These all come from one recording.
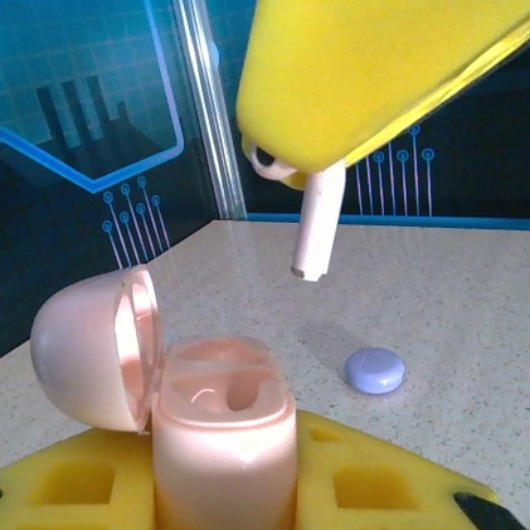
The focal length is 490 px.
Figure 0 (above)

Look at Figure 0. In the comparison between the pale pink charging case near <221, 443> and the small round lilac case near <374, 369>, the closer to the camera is the pale pink charging case.
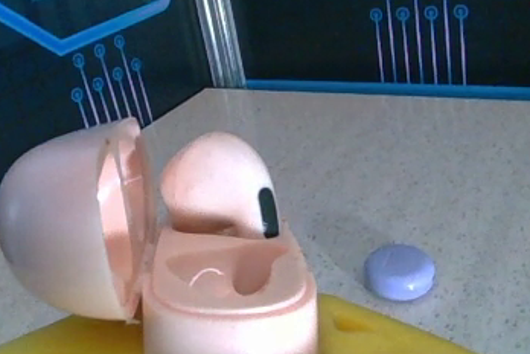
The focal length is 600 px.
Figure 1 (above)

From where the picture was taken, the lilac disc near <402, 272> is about 40.9 centimetres away.
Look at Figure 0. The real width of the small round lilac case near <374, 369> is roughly 5.1 centimetres.
